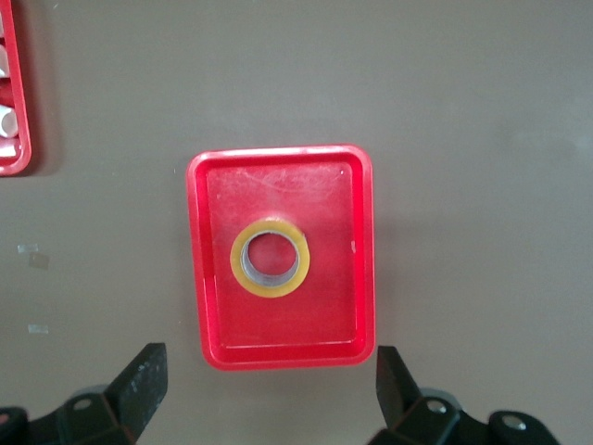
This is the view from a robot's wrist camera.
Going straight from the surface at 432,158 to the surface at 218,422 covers 548 mm.
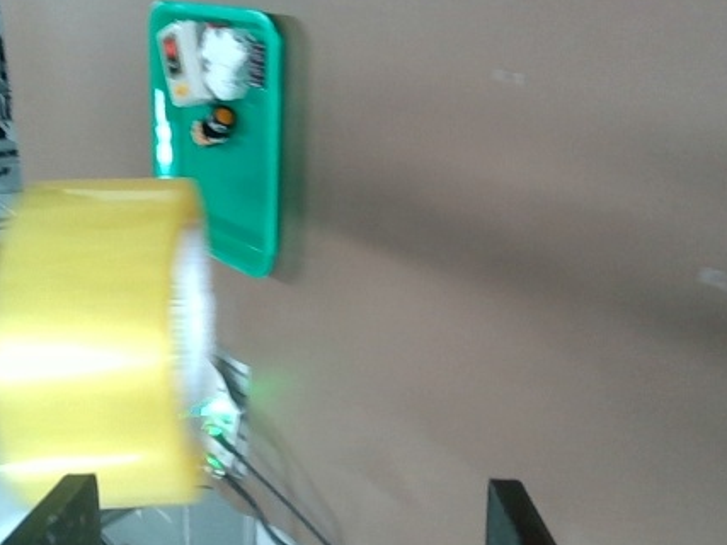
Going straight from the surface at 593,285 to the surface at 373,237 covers 256 mm.
